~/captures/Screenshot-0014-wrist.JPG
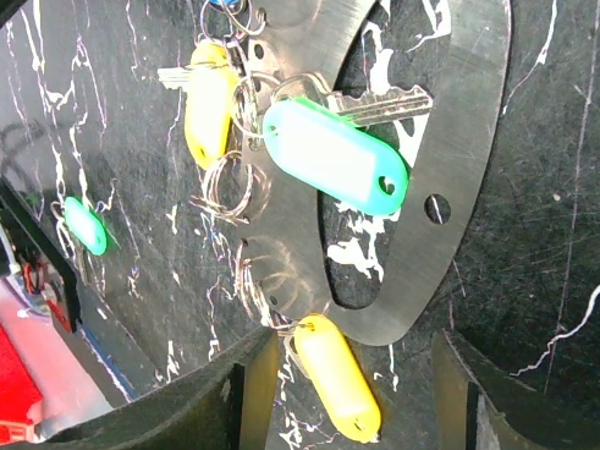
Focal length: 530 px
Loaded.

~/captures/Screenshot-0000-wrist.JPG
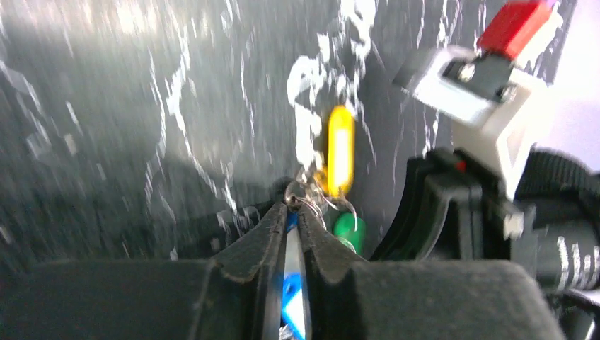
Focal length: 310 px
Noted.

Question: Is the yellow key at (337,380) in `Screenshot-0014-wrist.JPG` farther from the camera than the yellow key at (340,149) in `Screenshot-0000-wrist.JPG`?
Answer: yes

